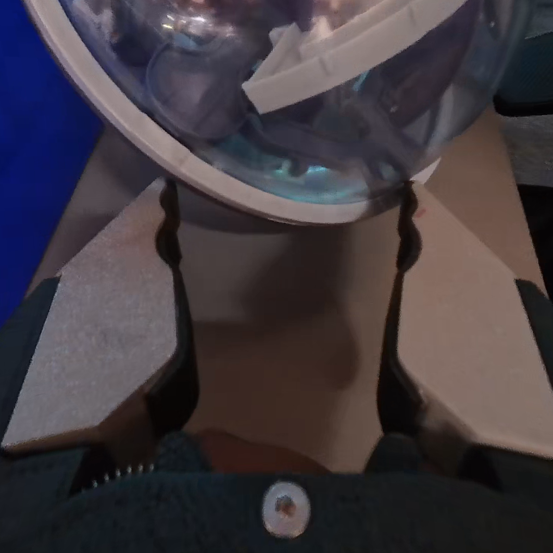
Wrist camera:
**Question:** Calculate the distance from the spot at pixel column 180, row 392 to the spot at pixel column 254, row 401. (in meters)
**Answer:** about 0.096 m

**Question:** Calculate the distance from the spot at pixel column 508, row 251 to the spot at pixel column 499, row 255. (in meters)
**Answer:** about 0.005 m

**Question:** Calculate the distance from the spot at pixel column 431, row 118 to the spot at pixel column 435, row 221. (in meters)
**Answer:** about 0.027 m

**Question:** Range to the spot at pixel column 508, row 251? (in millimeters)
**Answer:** about 185 mm

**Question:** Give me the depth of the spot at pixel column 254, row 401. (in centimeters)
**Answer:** about 16.9 cm

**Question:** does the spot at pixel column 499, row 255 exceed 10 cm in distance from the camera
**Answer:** yes

